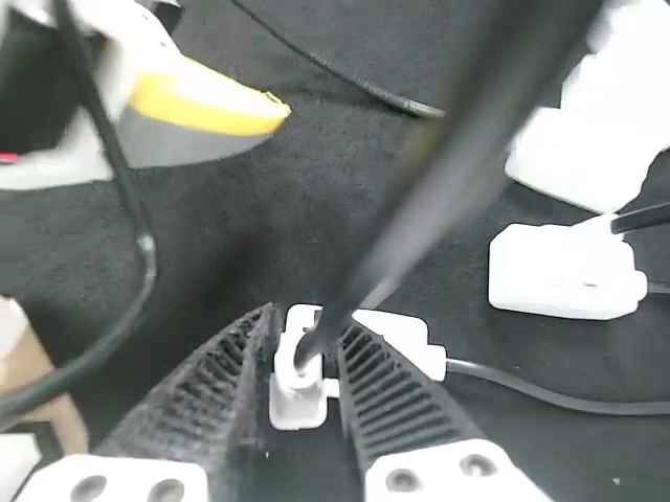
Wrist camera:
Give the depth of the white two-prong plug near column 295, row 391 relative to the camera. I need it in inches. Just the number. 5
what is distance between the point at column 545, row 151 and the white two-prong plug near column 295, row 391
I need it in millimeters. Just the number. 136
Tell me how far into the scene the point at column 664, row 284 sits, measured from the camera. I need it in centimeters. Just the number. 19
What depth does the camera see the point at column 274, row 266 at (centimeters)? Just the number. 19
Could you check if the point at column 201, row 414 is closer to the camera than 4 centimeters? no
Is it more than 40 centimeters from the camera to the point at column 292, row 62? no
